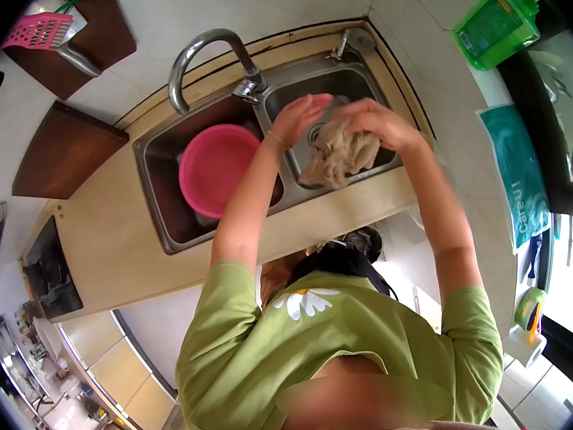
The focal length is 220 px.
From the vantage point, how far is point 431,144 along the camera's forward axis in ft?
1.33

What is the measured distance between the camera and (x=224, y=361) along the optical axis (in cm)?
16.1

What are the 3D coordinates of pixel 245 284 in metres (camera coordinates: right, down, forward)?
(-0.050, 0.083, 0.255)

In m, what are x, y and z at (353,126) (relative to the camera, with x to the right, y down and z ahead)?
(0.078, -0.104, 0.237)

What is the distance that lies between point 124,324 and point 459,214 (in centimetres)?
229.5

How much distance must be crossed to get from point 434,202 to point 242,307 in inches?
11.02

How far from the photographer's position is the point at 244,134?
62.2 cm

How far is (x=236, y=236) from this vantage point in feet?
1.06

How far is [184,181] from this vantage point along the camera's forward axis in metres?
0.66

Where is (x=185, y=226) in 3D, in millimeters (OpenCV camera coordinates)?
(-326, 34, 659)

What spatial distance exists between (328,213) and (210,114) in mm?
559

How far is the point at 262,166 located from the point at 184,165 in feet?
1.38

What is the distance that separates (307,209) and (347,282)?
0.19 m

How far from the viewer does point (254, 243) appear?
34.2cm

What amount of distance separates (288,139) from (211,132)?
0.36m

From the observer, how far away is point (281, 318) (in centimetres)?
23.3

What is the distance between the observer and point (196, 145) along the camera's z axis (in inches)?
25.08

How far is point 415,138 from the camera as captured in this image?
23.7 cm
